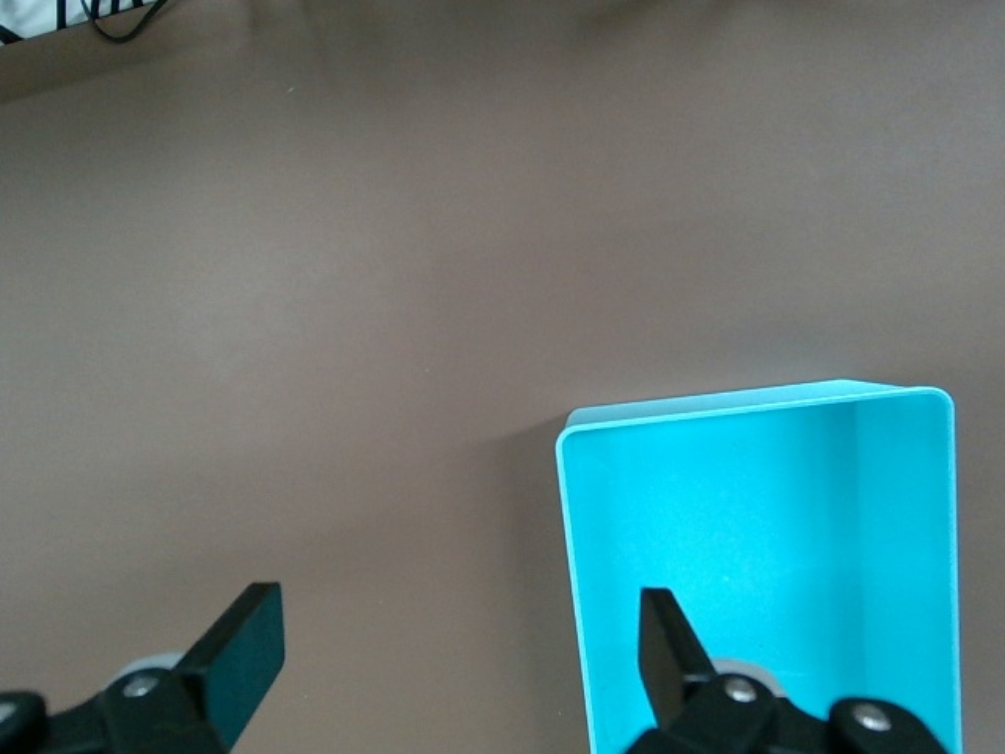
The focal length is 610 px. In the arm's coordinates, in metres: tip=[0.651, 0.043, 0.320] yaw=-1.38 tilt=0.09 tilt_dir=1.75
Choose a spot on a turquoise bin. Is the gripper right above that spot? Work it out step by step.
Turquoise bin: pixel (790, 509)
Going straight down, the gripper lands at: (524, 408)
Gap right in the picture ~ 0.206 m
Gap up in the picture ~ -0.077 m
Picture right, in the arm's axes = (cos(yaw), sin(yaw)) = (cos(-1.38), sin(-1.38)) = (0.190, -0.982)
Picture up, in the arm's axes = (-sin(yaw), cos(yaw)) = (0.982, 0.190)
Move = gap right * picture right + gap up * picture up = 0.206 * (0.190, -0.982) + (-0.077) * (0.982, 0.190) = (-0.036, -0.217) m
Goal = tip + move = (0.651, 0.043) + (-0.036, -0.217) = (0.615, -0.174) m
Distance to move = sqrt((-0.036)**2 + (-0.217)**2) = 0.220 m
Lined up (within 0.02 m)? 0.220 >= 0.02, so no
